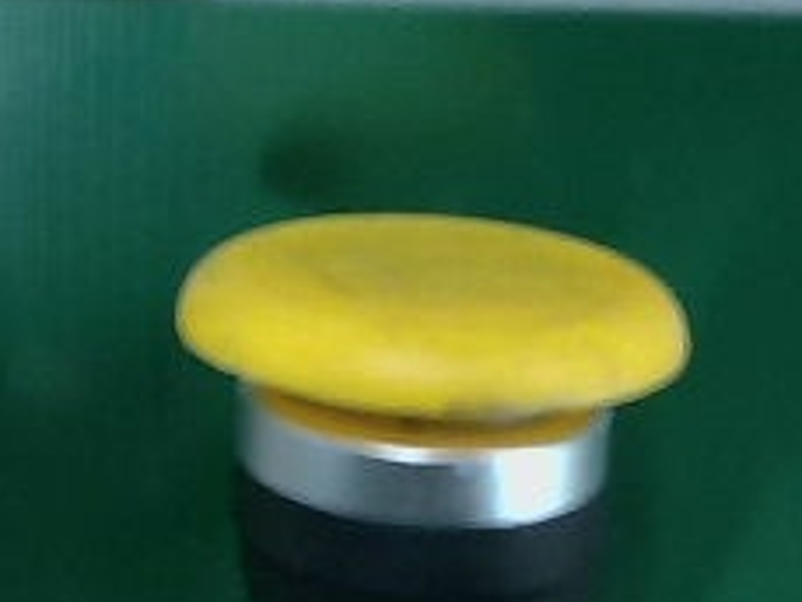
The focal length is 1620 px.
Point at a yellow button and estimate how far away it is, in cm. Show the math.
Pixel: (418, 316)
Opposite edges: (181, 298), (684, 337)
Span in pixels = √((684 - 181)² + (337 - 298)²) = 505 px
Real span ≈ 4.3 cm
Distance = focal length · real span / span in pixels = 1620 · 4.3 / 505 = 13.8 cm
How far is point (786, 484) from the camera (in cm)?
16.6
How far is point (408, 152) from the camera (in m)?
0.153
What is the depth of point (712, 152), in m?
0.155
